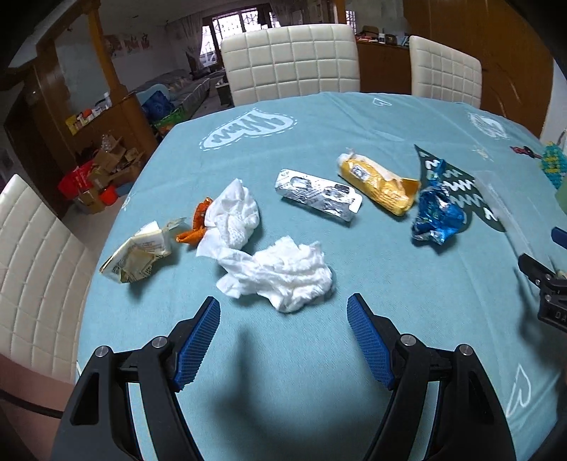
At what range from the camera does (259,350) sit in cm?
13.4

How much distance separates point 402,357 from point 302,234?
0.444 ft

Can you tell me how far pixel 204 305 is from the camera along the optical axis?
0.334ft

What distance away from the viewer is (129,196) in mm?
281

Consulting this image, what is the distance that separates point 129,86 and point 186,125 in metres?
3.59

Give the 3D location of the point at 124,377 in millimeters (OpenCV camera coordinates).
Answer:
(-61, 52, 54)

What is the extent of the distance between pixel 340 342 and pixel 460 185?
0.784ft

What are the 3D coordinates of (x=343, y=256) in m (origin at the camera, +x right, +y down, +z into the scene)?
(0.047, 0.012, 0.169)

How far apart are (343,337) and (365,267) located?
0.186ft

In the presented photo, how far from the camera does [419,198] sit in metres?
0.18

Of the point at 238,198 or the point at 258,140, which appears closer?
the point at 238,198

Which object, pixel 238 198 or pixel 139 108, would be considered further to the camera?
pixel 139 108

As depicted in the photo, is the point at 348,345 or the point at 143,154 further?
the point at 143,154

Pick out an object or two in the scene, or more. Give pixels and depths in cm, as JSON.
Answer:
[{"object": "crumpled paper wrapper", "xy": [138, 255], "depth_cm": 16.3}, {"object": "blue tablecloth", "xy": [318, 354], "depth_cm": 12.8}, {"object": "orange scrap", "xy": [197, 227], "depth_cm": 20.2}, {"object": "blue foil wrapper", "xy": [436, 213], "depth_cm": 15.5}, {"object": "yellow wrapper", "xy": [377, 181], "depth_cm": 18.6}, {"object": "crumpled white tissue", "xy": [283, 273], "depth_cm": 13.4}]

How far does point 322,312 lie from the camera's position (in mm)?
145

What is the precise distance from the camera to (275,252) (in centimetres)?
13.9

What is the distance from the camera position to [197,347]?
0.268ft

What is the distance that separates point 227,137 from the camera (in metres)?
0.33
